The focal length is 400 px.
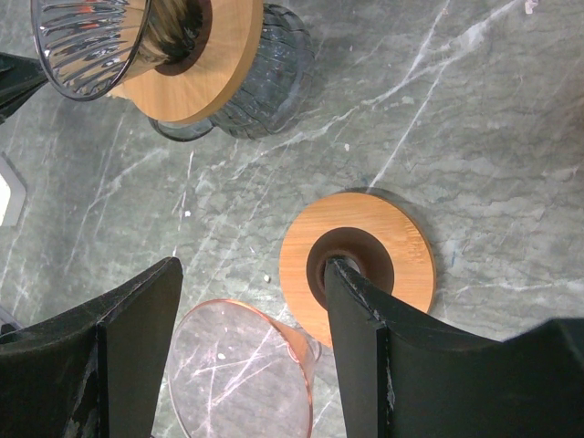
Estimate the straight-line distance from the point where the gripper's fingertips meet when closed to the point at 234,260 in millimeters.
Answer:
222

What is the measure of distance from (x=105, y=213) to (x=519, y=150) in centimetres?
42.6

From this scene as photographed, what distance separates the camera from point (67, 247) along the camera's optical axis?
510mm

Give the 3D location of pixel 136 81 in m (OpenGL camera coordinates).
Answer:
(-0.110, 0.097, -0.272)

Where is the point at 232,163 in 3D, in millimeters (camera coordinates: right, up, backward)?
(-56, 51, -366)

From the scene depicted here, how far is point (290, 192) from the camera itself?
33.5cm

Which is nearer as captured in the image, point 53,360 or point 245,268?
point 53,360

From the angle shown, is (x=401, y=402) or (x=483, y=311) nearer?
(x=401, y=402)

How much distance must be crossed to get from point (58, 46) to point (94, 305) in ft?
0.663

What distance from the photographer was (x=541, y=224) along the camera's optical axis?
24.7 centimetres

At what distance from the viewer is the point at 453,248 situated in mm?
272

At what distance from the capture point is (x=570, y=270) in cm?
24.0

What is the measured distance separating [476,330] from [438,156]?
11.8 centimetres

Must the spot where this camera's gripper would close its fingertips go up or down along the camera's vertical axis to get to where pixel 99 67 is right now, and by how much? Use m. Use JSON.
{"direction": "up", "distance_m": 0.107}

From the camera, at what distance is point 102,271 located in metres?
0.471

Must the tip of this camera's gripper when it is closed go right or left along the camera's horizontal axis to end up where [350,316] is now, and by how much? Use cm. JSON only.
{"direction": "right", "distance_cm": 3.0}

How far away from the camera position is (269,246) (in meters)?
0.346

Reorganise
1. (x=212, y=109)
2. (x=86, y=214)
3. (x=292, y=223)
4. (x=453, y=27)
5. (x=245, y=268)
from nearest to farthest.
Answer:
1. (x=212, y=109)
2. (x=453, y=27)
3. (x=292, y=223)
4. (x=245, y=268)
5. (x=86, y=214)

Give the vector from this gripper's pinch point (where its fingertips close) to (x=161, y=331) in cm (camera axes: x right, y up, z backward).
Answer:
(-2.6, -1.7, 2.8)

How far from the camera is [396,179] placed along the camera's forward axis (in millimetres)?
290

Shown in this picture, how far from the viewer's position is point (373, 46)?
297 millimetres

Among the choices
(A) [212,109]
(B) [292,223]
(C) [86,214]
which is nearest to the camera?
(A) [212,109]

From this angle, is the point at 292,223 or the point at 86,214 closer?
the point at 292,223

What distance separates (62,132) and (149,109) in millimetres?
328

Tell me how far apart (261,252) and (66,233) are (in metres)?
0.319

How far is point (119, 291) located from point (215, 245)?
27.5 cm

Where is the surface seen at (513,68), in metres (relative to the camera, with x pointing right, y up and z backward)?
(0.137, 0.093, -0.253)
